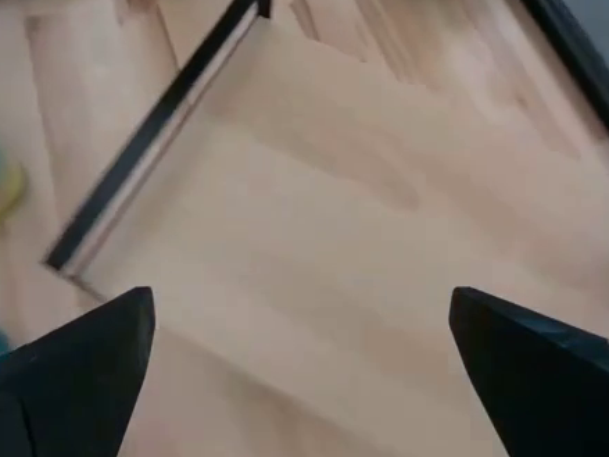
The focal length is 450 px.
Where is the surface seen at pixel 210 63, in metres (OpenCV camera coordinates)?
(-0.051, -0.089, 0.239)

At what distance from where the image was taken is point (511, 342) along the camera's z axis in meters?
0.09

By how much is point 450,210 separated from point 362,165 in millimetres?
55

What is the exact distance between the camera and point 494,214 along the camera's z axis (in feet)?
0.86

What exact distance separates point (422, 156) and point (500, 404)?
19.4 centimetres

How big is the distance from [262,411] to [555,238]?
9.29 inches

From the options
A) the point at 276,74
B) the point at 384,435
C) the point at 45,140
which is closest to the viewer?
the point at 384,435

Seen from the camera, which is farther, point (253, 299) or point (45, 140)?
point (45, 140)

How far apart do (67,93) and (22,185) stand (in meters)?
0.10

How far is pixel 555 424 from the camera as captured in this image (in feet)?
0.26

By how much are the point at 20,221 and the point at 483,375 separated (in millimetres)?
399

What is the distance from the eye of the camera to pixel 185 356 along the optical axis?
0.35 m

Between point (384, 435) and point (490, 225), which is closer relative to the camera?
point (384, 435)

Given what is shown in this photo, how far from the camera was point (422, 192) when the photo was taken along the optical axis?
0.26m

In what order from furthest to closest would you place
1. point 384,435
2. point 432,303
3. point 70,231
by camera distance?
point 432,303 > point 384,435 > point 70,231

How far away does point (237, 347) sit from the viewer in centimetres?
22.2

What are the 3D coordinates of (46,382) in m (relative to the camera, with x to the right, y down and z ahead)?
(-0.036, 0.021, 0.060)

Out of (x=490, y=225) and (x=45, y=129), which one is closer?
(x=490, y=225)

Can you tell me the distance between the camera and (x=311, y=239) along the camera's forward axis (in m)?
0.24

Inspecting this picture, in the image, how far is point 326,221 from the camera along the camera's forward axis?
24.9 cm

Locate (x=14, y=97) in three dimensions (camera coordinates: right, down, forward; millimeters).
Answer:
(-282, -127, 411)

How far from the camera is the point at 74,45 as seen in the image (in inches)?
17.24

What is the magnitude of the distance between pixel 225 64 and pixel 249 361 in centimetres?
17.7
